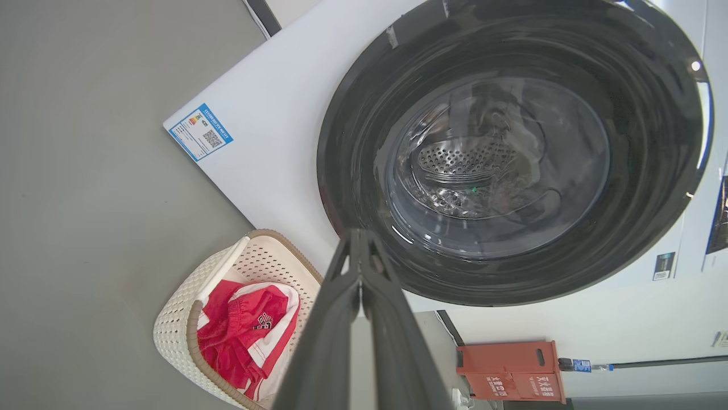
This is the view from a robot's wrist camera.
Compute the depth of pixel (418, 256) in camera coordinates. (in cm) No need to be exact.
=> 56 cm.
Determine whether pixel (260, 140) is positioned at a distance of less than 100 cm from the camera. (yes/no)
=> Yes.
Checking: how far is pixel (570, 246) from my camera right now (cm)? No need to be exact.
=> 45 cm.
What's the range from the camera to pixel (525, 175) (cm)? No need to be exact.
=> 45 cm.
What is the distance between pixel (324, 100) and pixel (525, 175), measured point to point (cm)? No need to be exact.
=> 34 cm.
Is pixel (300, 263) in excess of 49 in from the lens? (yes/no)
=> No.
